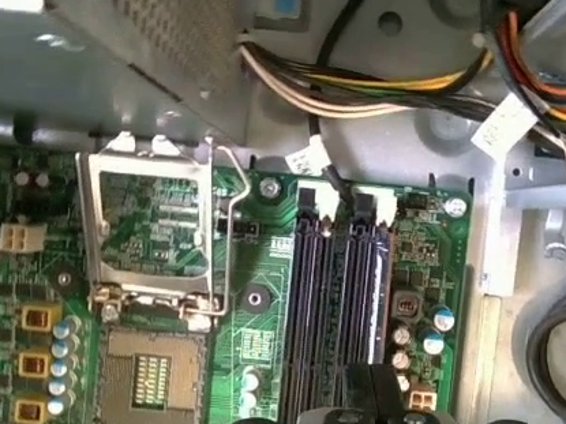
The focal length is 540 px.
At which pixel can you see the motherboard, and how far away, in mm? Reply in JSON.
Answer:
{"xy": [251, 336], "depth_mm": 212}

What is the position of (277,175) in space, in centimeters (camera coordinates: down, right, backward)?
(-1.4, -0.2, -21.1)

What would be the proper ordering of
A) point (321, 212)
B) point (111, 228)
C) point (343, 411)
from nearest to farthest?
point (343, 411) → point (321, 212) → point (111, 228)

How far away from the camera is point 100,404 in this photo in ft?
0.70

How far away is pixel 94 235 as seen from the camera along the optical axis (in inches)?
7.94

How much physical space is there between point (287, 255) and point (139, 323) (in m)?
0.06

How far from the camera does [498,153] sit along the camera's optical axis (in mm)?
183

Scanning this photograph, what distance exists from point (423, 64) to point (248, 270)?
0.11m

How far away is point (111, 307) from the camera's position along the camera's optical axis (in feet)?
0.70

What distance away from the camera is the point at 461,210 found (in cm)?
20.4

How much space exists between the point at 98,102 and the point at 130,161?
49mm

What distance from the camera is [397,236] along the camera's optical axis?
0.21 metres

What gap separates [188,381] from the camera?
0.692 feet

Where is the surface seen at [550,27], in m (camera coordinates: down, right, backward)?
(-0.053, 0.077, -0.151)

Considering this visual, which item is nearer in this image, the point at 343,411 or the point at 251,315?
the point at 343,411

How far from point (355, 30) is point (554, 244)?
113 millimetres

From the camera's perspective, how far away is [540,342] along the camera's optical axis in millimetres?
210
